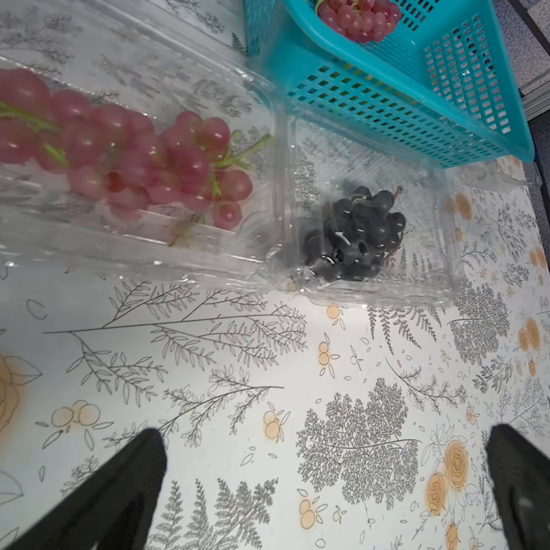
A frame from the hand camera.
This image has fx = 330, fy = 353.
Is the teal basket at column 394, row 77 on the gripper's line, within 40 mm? Nope
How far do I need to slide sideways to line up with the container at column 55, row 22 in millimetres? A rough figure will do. 161 left
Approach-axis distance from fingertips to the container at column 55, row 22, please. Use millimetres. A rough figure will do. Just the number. 176
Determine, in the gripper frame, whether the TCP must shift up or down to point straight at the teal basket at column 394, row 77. up
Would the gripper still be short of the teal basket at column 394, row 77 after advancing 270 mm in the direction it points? Nope
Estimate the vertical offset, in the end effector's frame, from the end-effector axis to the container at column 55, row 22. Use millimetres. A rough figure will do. 113 up
